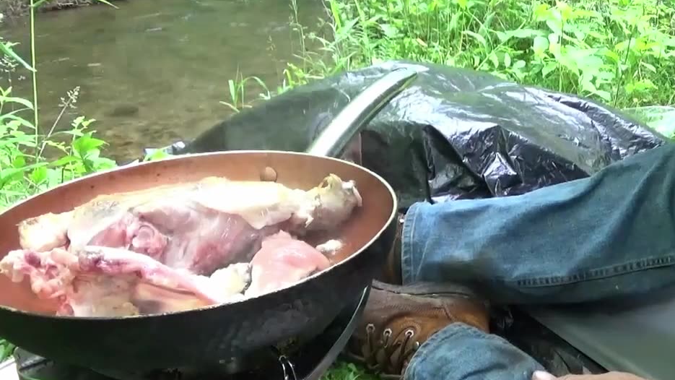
Out of the spot at [384, 148] and the brown leather boot at [409, 322], which one is the farther away?
The spot at [384, 148].

I need to know which is nearer the camera, the spot at [223, 213] or the spot at [588, 261].
The spot at [223, 213].

At what distance from the camera does the spot at [213, 290] appear? Roughly is fine.
Approx. 0.75 meters.

What's the 3D distance the spot at [213, 290] to the brown leather boot at [409, 322]? Roughly is fine.
Approx. 0.32 meters.

